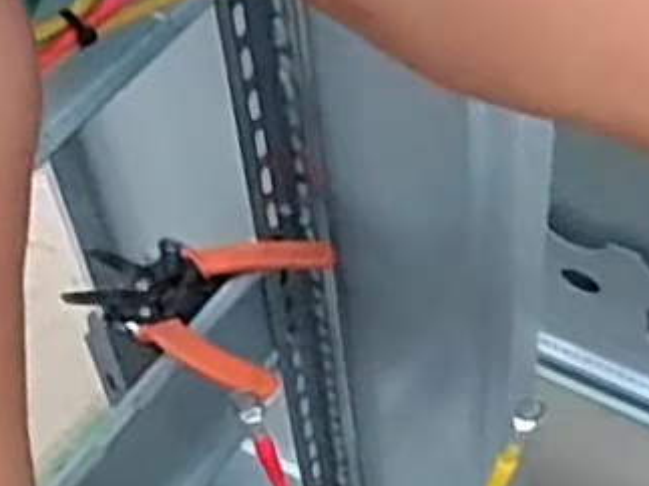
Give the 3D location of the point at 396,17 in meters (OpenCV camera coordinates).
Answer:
(0.012, -0.039, 0.215)

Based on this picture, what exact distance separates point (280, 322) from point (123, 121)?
201mm

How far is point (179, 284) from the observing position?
0.748 metres

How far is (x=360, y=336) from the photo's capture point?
2.871 feet

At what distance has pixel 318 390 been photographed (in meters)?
0.906

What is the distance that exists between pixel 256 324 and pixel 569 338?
51.2 centimetres

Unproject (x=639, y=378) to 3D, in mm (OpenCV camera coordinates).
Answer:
(309, 133, 1226)

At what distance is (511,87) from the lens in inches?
8.49

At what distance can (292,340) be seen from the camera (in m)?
0.851

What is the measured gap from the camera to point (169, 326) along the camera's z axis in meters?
0.708

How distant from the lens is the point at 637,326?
1.146 meters

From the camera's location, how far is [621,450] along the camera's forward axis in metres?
1.379

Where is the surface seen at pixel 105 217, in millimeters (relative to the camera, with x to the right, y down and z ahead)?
(-163, -19, 937)

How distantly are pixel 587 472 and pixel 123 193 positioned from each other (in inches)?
28.40

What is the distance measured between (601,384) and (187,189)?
0.536 m

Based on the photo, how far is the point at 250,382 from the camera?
0.680 meters

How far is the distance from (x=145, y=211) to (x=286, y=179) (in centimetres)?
21.7
